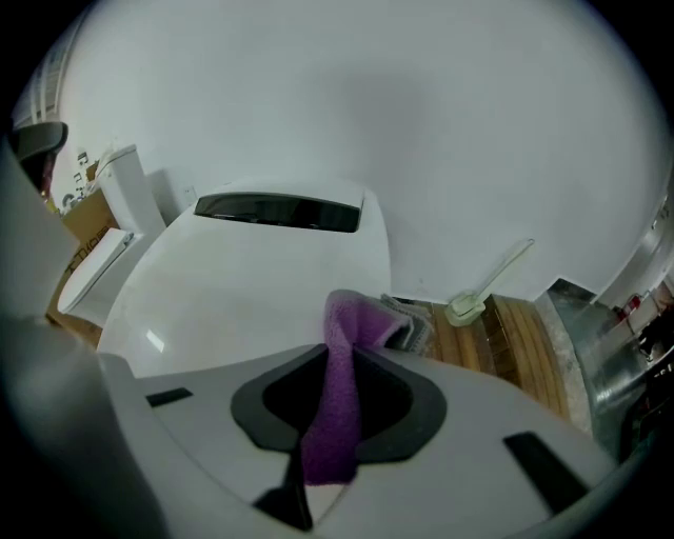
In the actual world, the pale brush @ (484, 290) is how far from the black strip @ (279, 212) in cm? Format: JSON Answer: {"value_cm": 74.9}
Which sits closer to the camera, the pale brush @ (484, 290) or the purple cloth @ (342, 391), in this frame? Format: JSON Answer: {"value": "purple cloth"}
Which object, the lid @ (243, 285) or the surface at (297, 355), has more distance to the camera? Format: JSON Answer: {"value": "lid @ (243, 285)"}
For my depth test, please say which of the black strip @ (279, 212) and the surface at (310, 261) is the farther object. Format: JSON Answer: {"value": "black strip @ (279, 212)"}
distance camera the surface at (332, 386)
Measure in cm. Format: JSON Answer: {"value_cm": 8.6}
